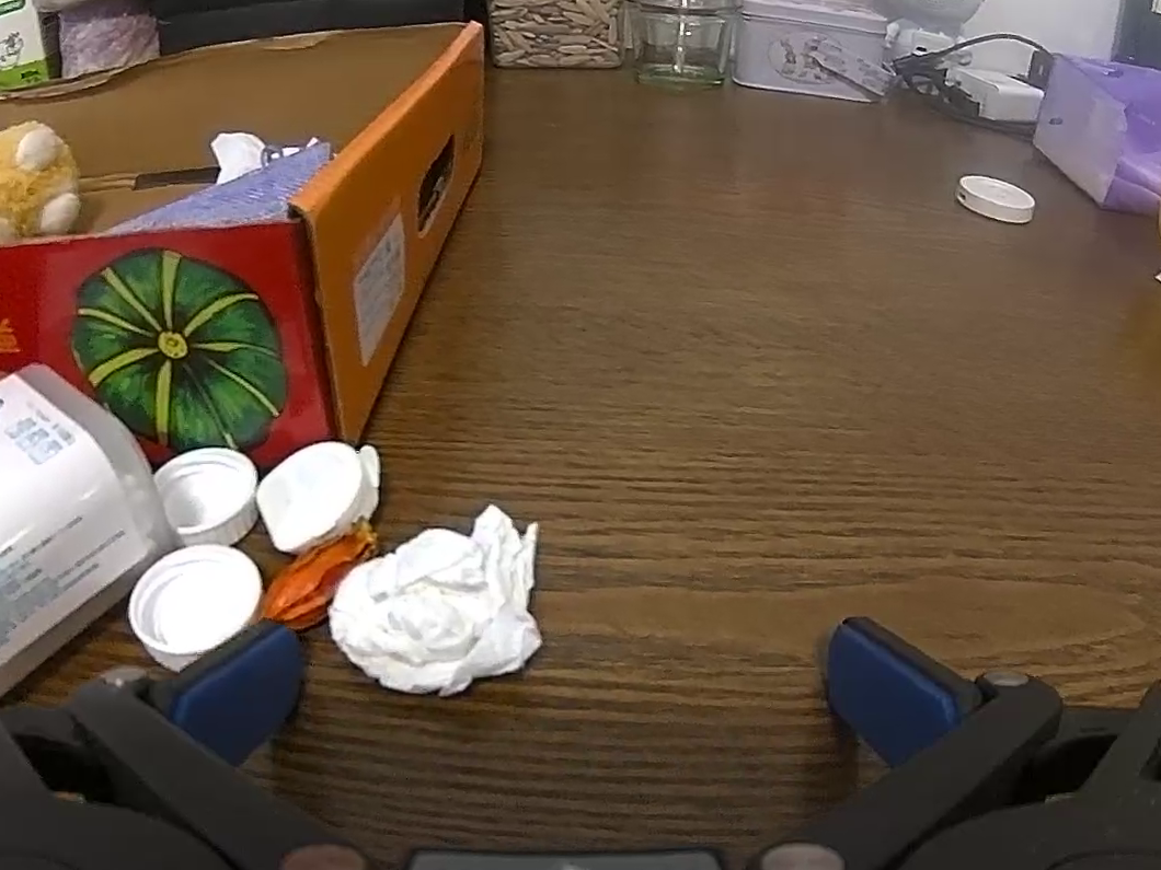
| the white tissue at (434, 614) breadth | 41 millimeters |
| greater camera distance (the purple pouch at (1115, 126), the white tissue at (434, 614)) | the purple pouch |
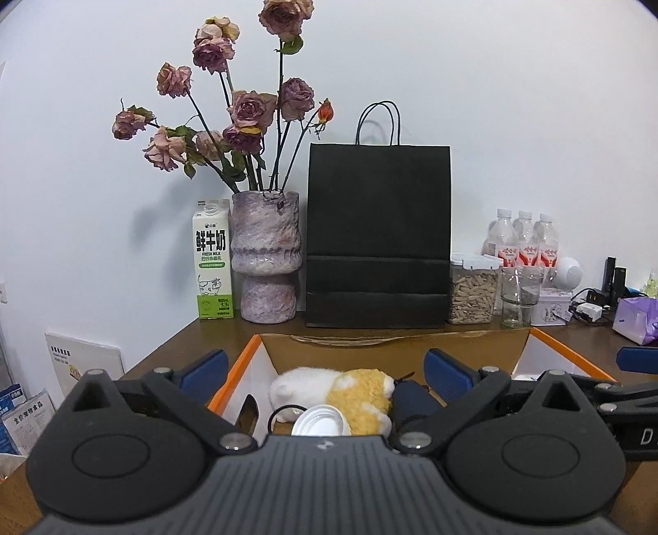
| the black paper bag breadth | 250 millimeters |
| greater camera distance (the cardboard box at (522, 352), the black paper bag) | the black paper bag |
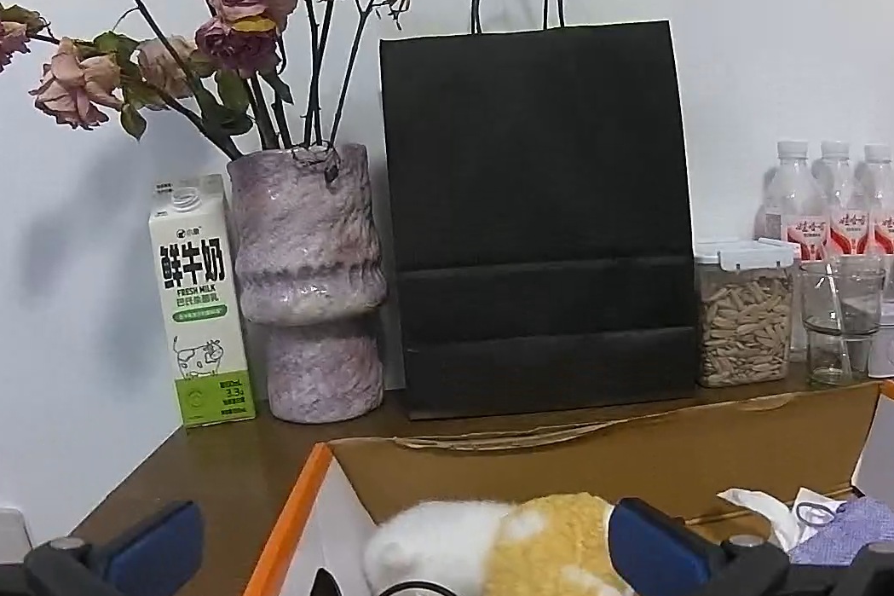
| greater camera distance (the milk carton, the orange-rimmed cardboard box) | the milk carton |
